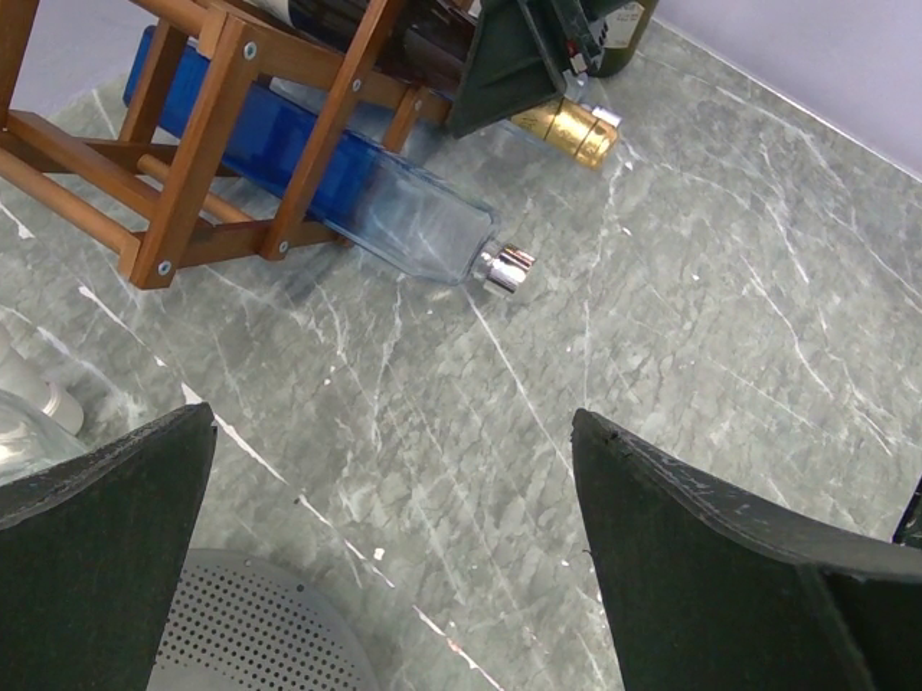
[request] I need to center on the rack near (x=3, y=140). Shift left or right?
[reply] Left.
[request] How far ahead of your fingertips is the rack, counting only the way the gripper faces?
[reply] 7.7 inches.
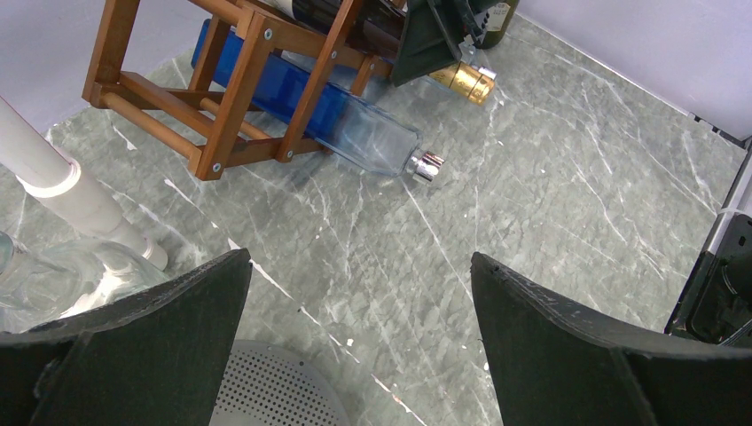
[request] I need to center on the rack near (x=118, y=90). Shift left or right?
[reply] Left.
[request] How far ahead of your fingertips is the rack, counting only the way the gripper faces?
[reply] 7.6 inches.
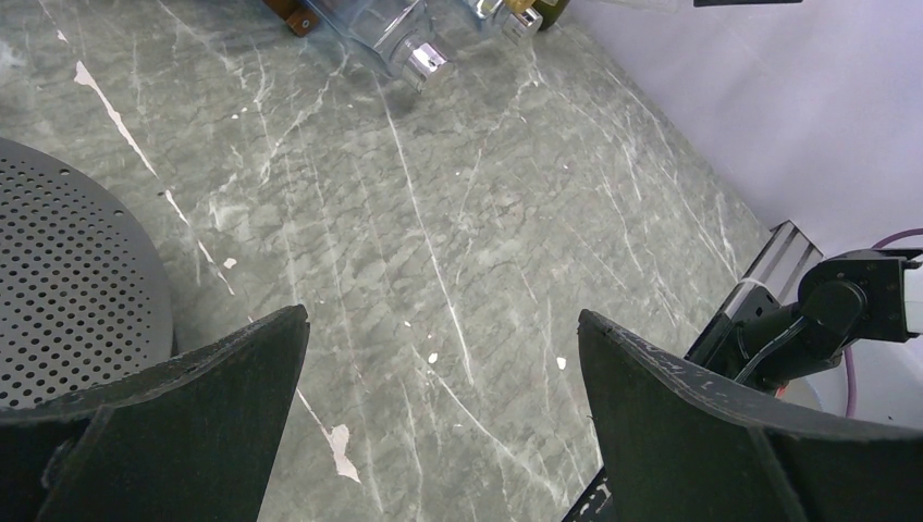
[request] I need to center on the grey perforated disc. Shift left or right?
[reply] Left.
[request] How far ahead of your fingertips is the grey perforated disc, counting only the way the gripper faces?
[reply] 1.0 inches.
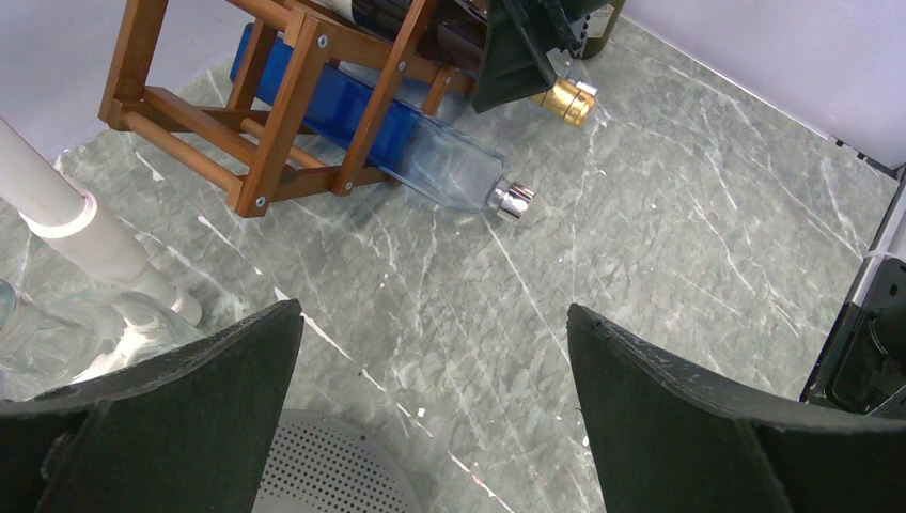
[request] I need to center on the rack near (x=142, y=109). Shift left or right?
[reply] Left.
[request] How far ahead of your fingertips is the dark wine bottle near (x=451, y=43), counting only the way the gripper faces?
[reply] 12.1 inches.
